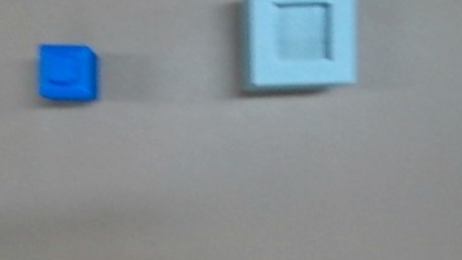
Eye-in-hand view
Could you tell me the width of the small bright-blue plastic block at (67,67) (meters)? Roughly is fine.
0.05 meters

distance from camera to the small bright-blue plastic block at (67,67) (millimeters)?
515 millimeters

